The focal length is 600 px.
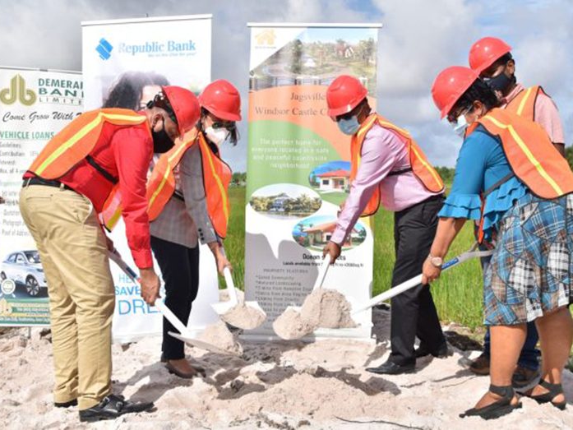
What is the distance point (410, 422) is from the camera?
2.82 m

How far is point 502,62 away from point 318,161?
1.49m

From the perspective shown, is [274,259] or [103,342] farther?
[274,259]

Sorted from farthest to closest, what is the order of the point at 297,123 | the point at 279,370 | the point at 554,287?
the point at 297,123
the point at 279,370
the point at 554,287

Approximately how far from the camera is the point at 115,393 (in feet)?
11.4

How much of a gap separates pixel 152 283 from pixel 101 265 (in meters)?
0.26

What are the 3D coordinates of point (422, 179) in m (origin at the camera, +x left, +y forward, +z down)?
(-0.83, 3.62, -0.22)

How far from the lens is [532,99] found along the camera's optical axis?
332cm

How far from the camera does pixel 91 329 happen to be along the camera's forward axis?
2.89 meters

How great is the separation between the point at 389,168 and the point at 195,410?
1.74 m

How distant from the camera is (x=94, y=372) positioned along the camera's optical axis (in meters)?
2.93

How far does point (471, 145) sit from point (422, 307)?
1.46 metres

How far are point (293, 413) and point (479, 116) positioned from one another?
1.75 metres

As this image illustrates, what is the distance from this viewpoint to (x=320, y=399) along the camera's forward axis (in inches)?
122

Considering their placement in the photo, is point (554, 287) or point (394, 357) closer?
point (554, 287)

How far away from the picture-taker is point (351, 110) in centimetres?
369

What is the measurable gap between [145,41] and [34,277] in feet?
6.63

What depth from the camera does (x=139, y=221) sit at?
2785 mm

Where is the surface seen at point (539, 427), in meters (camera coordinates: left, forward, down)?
(-1.18, 2.76, 0.98)

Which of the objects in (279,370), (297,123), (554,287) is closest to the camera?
(554,287)

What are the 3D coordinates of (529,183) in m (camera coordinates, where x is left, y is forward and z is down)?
(-1.11, 2.71, -0.14)

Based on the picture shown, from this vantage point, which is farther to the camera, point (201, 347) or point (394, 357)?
point (394, 357)

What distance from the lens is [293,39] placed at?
433 centimetres
